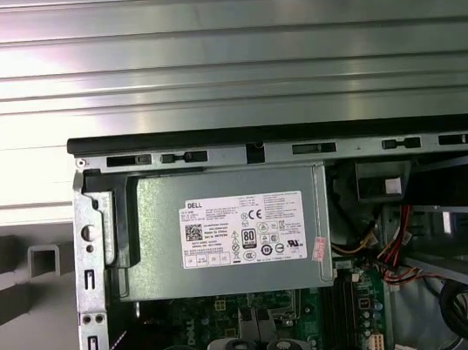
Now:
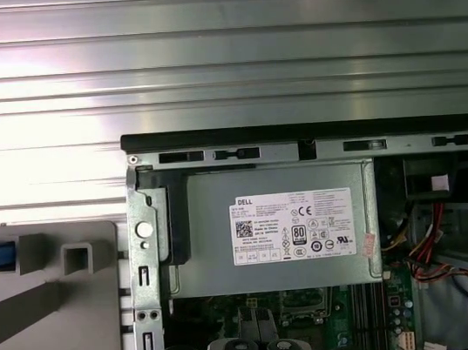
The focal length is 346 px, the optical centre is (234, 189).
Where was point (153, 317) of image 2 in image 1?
[99, 321]
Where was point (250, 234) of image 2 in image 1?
[200, 238]
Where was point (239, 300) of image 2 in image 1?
[205, 303]
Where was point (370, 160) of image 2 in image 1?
[322, 163]
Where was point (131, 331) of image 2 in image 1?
hidden
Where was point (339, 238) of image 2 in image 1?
[289, 242]
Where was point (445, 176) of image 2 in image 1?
[398, 179]
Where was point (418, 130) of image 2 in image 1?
[368, 133]
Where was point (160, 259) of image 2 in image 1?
[106, 263]
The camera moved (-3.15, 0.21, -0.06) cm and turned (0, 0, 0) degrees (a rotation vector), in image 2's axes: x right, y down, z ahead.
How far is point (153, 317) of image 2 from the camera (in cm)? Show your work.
Same point in image 1: (99, 321)
Lens distortion: small
Corrected for the turn = (99, 321) rotated by (0, 0, 0) degrees = (99, 321)
Disparity in x = 99 - 153 = -54 px
Pixels from centre = 99 - 234 = -135 px
Depth = (focal length * move right - pixels from centre * move ahead) / disparity = (346 * (-3.15) - (-135) * (-0.06)) / (-54) = (-1089.9 - 8.1) / (-54) = -1098 / (-54) = 20.3 cm
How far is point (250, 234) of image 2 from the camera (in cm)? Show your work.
Same point in image 1: (200, 238)
Lens distortion: small
Corrected for the turn = (200, 238) rotated by (0, 0, 0) degrees = (200, 238)
Disparity in x = 200 - 250 = -50 px
Pixels from centre = 200 - 234 = -34 px
Depth = (focal length * move right - pixels from centre * move ahead) / disparity = (346 * (-3.15) - (-34) * (-0.06)) / (-50) = (-1089.9 - 2.04) / (-50) = -1091.94 / (-50) = 21.8 cm
